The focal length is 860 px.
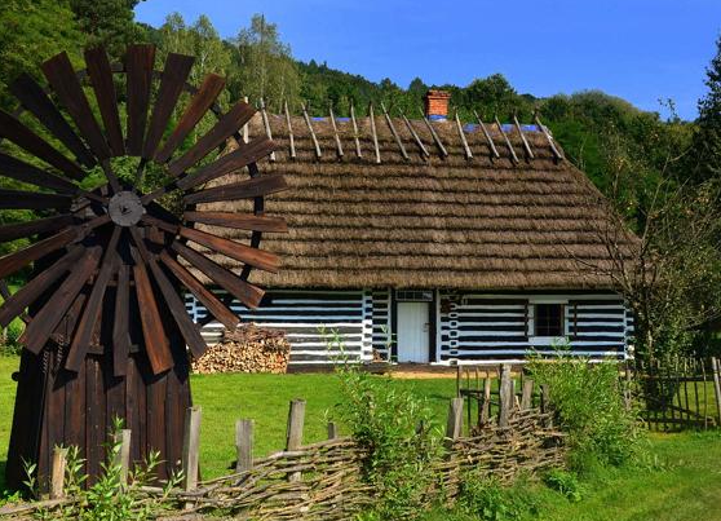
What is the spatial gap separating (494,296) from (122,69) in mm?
14456

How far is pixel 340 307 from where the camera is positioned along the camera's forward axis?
841 inches

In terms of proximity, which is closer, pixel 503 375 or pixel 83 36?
pixel 503 375

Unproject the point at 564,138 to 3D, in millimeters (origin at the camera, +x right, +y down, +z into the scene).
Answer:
(10938, -6528, 46384)

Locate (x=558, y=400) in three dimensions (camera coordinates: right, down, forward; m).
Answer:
(2.41, 1.70, 10.45)

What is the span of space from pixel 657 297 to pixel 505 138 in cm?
1015

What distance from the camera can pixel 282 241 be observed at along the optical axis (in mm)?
20856

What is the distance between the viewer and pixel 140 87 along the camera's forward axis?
29.6 ft

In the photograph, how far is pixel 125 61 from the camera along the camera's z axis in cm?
903

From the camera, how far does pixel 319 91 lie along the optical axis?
63589 mm

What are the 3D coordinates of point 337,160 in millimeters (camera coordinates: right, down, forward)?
(-610, -2679, 23146)

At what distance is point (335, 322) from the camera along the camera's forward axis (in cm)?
2129

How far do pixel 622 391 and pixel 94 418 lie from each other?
7.43 metres

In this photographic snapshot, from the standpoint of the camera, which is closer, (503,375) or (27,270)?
(503,375)

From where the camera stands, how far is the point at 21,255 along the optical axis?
8492mm

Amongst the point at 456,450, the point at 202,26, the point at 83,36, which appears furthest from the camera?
the point at 202,26

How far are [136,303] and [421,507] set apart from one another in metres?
3.52

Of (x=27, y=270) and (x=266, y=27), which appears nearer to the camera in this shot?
(x=27, y=270)

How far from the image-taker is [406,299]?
22.0 metres

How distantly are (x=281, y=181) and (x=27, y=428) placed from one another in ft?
12.3

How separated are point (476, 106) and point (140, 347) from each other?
4959 centimetres

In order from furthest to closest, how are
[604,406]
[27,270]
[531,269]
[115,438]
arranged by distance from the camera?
[27,270] → [531,269] → [604,406] → [115,438]

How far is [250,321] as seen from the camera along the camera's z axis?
2084cm
